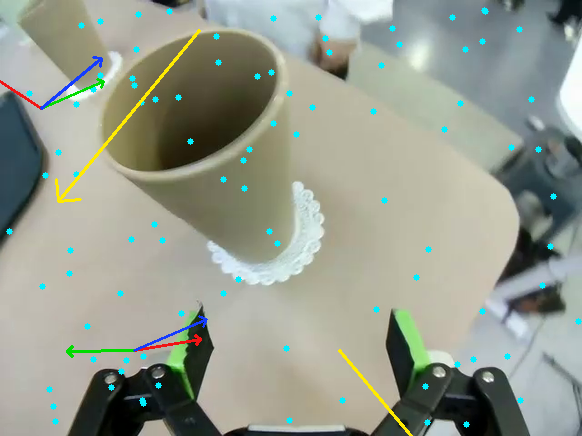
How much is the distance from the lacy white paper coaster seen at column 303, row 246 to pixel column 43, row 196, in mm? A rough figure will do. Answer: approximately 313 mm
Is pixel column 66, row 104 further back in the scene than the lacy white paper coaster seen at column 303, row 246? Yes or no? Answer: yes
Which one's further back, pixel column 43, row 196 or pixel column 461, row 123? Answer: pixel column 461, row 123
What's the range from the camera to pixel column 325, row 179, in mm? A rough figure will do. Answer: approximately 274 mm
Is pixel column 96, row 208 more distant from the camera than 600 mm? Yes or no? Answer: no
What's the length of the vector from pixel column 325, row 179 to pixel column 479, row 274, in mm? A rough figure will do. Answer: approximately 149 mm
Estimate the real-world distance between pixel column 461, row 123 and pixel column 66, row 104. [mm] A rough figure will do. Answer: approximately 1494 mm
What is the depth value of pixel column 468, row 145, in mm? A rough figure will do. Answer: approximately 1293 mm
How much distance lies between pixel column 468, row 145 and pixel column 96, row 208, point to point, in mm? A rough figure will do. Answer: approximately 1430 mm
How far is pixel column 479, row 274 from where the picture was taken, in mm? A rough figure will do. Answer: approximately 232 mm
